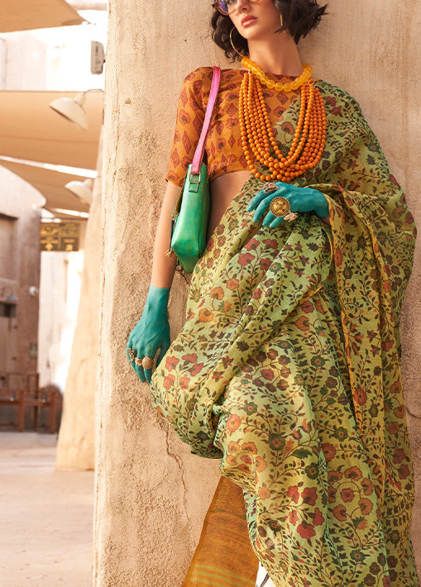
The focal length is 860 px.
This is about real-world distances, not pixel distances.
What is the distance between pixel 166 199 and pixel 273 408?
2.02 ft

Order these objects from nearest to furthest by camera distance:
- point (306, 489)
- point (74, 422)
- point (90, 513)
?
point (306, 489)
point (90, 513)
point (74, 422)

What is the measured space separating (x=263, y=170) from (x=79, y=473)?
20.7ft

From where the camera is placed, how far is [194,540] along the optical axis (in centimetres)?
211

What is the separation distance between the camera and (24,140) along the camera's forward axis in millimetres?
10308

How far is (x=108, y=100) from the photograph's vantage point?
2.26m

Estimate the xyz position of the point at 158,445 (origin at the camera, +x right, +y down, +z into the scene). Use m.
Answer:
(-0.13, 0.38, 2.14)

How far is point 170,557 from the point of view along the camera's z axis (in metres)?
2.10

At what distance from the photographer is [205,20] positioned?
7.30ft

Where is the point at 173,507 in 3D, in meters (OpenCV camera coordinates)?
(-0.09, 0.53, 2.13)

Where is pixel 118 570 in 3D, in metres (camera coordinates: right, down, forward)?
(-0.23, 0.68, 2.09)

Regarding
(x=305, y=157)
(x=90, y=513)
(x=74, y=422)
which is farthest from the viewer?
(x=74, y=422)

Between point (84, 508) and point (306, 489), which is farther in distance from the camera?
point (84, 508)

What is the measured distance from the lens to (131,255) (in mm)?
2191

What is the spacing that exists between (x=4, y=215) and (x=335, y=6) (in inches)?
679

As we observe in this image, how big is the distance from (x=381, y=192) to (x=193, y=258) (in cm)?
47

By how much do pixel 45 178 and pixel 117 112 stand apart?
11.6 metres

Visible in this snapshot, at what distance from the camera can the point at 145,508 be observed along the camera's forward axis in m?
2.12

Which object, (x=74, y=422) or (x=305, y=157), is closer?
(x=305, y=157)

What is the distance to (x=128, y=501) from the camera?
2.11 meters

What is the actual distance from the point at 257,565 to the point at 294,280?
697mm

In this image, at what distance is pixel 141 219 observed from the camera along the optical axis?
2.20 m

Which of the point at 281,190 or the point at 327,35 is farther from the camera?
the point at 327,35
